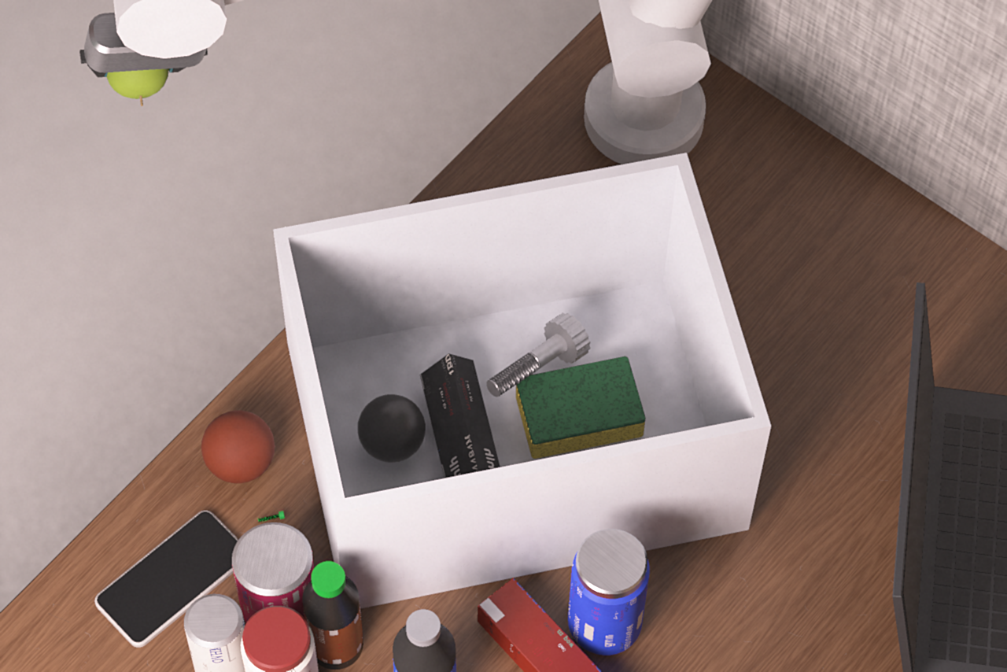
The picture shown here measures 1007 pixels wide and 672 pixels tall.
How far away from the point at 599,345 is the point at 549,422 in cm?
12.6

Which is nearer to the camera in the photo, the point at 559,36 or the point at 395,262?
the point at 395,262

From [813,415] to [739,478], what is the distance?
0.658 feet

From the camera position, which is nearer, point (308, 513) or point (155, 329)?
point (308, 513)

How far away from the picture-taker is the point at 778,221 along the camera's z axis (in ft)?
8.961

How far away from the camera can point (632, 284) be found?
8.805ft

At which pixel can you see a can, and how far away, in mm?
[271,568], 2413 mm

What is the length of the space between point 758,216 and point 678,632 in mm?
477

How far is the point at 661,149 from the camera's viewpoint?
2.733 m

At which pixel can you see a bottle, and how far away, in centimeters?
(424, 645), 231.8 centimeters

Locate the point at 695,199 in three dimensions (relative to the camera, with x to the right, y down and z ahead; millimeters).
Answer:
(181, -129, 2483)

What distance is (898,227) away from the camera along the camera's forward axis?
2.729m

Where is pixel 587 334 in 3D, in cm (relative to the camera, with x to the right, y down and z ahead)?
(8.3, -0.2, 260.2)

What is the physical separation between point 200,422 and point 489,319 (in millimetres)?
310

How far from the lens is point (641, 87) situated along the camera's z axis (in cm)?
264.3

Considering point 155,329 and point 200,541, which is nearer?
point 200,541

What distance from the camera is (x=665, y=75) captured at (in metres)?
2.631

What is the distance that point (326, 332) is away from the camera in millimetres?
2628

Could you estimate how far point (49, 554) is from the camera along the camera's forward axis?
3.227m
